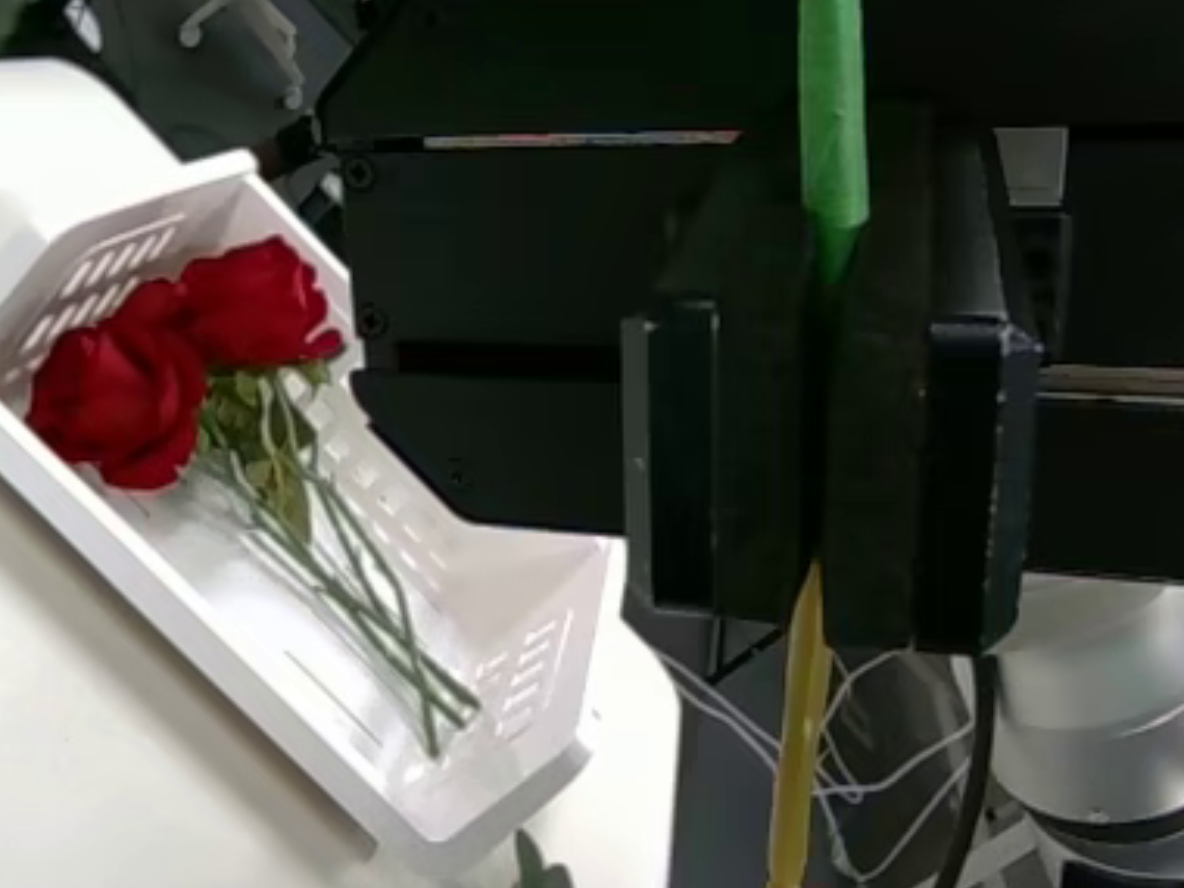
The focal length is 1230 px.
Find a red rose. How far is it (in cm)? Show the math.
Location: (266, 303)
Edge pixels: (183, 331), (320, 291)
Span in pixels = √((320 − 183)² + (331 − 291)²) = 143 px
Real span ≈ 7.8 cm
Depth = focal length × real span ÷ span in pixels = 1230 × 7.8 ÷ 143 = 67.1 cm
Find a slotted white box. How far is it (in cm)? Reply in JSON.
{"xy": [528, 627], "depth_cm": 78.1}
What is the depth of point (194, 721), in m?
0.583
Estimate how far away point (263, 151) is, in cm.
123.9
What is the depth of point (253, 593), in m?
0.668
